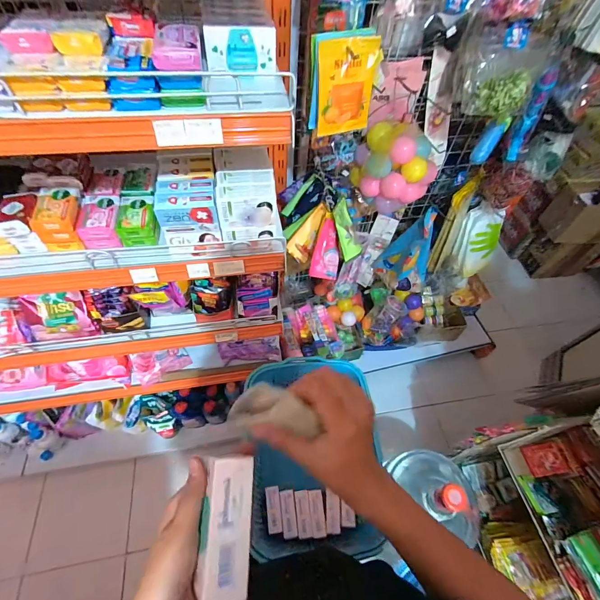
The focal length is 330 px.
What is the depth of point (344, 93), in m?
0.530
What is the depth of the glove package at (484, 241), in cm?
122.5
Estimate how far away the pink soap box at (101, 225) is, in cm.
58.2
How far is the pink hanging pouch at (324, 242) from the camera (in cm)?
75.6
